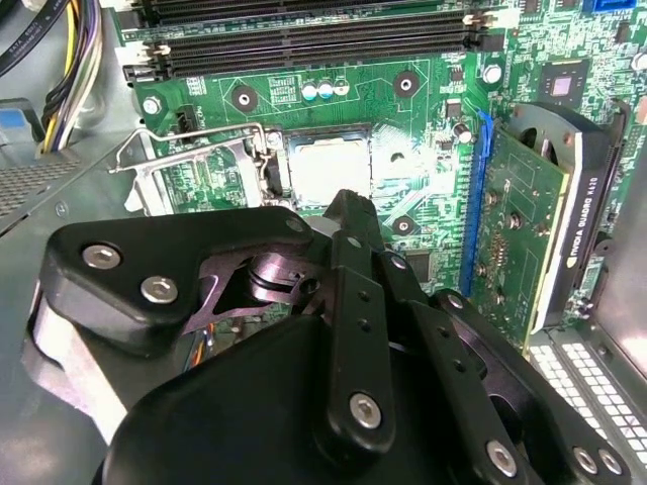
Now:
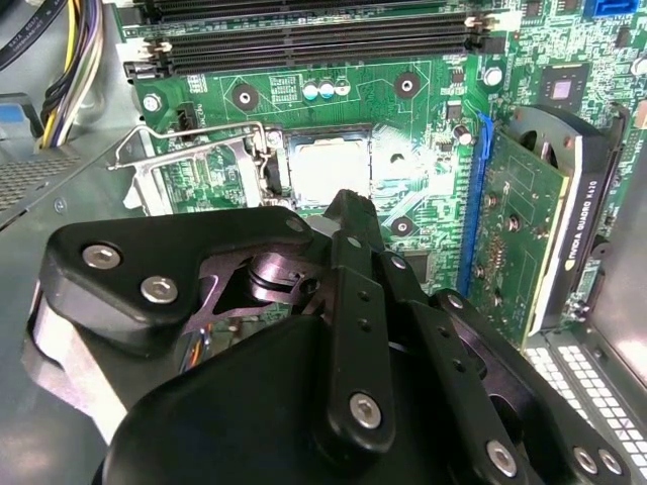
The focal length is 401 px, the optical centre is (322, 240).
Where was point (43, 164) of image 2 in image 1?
[45, 168]
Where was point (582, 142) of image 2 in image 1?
[582, 139]
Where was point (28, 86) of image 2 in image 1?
[29, 91]
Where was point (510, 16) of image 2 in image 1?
[508, 13]
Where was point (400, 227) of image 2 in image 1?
[402, 226]
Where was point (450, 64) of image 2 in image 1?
[449, 62]
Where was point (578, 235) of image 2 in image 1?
[580, 232]
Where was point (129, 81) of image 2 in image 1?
[129, 84]
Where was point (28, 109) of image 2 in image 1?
[29, 114]
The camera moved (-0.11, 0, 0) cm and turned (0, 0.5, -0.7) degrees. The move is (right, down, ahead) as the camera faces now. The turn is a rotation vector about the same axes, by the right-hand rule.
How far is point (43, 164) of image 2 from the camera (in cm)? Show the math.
Same point in image 1: (45, 168)
Lens distortion: small
Corrected for the turn = (45, 168) rotated by (0, -0.5, 0.7) degrees = (41, 164)
Disparity in x = 41 - 43 = -2 px, too small to triangulate
Depth by eye ~ 16.4 cm
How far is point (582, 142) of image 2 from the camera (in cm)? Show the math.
Same point in image 1: (582, 139)
Lens distortion: small
Corrected for the turn = (582, 139) rotated by (0, -0.5, 0.7) degrees = (578, 143)
Disparity in x = 578 - 582 = -4 px, too small to triangulate
Depth by eye ~ 13.0 cm
